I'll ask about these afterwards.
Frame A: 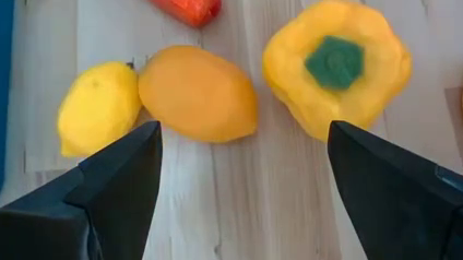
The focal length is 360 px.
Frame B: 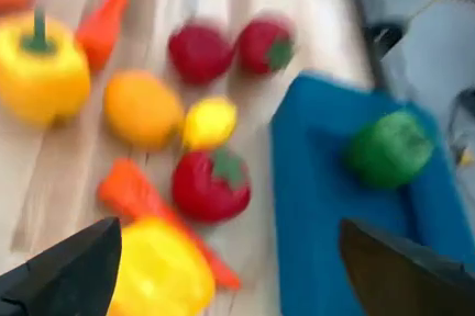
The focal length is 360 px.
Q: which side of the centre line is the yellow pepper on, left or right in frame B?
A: left
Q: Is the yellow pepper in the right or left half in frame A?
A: right
